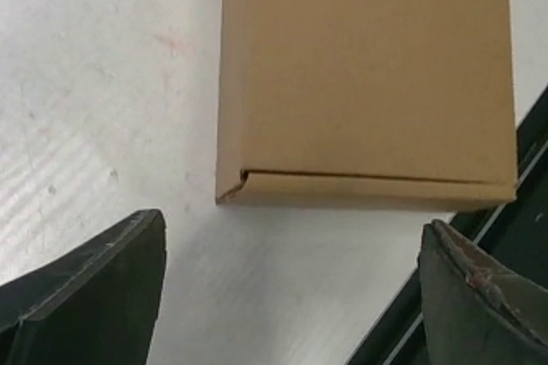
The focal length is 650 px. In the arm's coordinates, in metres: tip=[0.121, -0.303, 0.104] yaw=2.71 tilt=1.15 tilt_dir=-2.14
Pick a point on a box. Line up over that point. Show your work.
Box: pixel (367, 68)
Spot straight below the gripper: (226, 260)
Error right in the image ~ 0.033 m
Error up in the image ~ 0.057 m
Image right, in the arm's axes = (cos(yaw), sin(yaw)) = (cos(2.71), sin(2.71)) = (-0.908, 0.418)
Image up, in the arm's axes = (-sin(yaw), cos(yaw)) = (-0.418, -0.908)
Move = error right * image right + error up * image up = 0.033 * (-0.908, 0.418) + 0.057 * (-0.418, -0.908) = (-0.054, -0.038) m
Target = tip + move = (0.121, -0.303) + (-0.054, -0.038) = (0.067, -0.341) m
Distance to move = sqrt((-0.054)**2 + (-0.038)**2) = 0.066 m
Already lined up (within 0.02 m)? 0.066 >= 0.02, so no
